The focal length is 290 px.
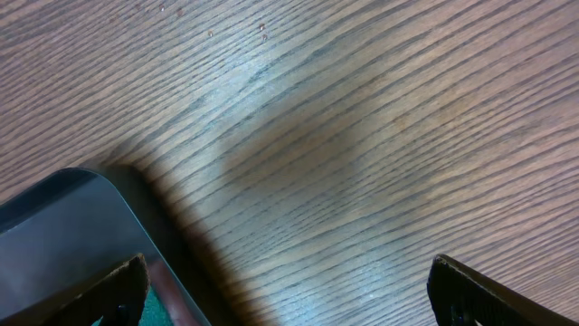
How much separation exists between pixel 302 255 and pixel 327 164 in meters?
0.070

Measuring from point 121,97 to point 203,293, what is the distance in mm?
140

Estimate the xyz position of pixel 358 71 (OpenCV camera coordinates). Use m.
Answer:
(0.046, -0.058, 0.188)

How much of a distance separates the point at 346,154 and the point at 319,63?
0.202 feet

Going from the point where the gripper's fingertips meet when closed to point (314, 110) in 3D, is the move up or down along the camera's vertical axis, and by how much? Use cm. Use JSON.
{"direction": "up", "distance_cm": 6.9}

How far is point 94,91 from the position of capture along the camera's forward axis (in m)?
0.188

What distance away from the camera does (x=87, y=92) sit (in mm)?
189

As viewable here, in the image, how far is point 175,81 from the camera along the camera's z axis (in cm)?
18.8

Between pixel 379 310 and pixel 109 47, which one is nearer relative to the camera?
pixel 109 47

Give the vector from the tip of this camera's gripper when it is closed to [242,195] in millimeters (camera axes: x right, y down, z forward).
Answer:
(-30, -12, 109)

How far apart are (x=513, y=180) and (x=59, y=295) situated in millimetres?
251

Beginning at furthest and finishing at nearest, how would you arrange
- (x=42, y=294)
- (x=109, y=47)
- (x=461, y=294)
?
(x=42, y=294) → (x=109, y=47) → (x=461, y=294)

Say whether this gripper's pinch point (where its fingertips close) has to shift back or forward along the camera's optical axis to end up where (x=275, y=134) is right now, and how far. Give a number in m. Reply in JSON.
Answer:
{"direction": "forward", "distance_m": 0.101}

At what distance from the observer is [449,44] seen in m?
0.185

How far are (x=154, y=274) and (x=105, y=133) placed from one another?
10.5 cm

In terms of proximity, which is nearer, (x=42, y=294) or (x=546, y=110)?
(x=546, y=110)

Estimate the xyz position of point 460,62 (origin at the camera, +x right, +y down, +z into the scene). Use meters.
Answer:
(0.111, -0.064, 0.187)

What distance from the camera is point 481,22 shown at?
18.2 centimetres

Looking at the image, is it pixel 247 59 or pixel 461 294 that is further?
pixel 247 59

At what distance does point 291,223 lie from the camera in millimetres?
208

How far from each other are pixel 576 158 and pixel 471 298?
203mm

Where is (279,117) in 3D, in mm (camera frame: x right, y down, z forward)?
(-5, -29, 193)

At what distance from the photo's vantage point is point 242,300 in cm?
22.0

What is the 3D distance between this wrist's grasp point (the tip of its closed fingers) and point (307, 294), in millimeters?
141

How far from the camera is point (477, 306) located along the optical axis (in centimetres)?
7.0

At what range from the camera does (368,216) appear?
207 millimetres

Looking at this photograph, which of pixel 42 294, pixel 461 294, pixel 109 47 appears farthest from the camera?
pixel 42 294
